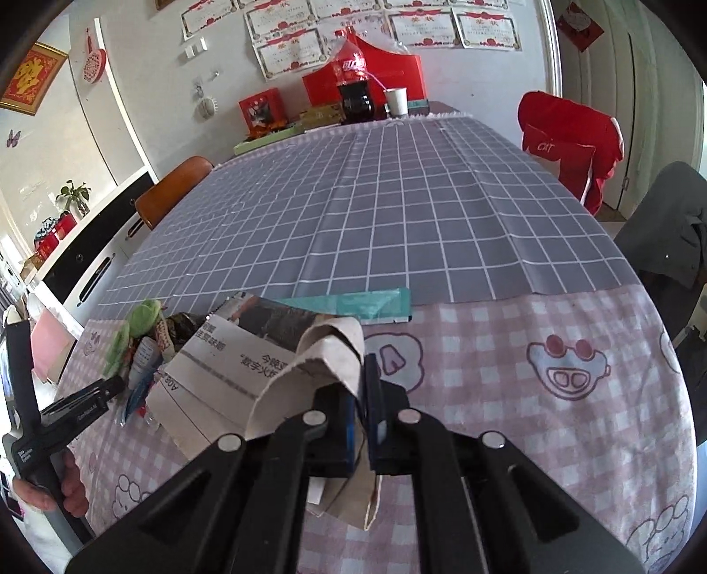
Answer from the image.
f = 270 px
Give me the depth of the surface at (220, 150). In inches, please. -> The camera is 42.3 in from the surface at (220, 150).
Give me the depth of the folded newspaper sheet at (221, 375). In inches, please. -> The camera is 5.3 in from the folded newspaper sheet at (221, 375).
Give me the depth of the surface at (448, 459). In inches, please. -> The camera is 2.3 in from the surface at (448, 459).
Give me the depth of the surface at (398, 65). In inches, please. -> The camera is 25.7 in from the surface at (398, 65).
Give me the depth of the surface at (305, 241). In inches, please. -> The camera is 11.6 in from the surface at (305, 241).
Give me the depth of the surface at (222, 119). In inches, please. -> The camera is 37.9 in from the surface at (222, 119).
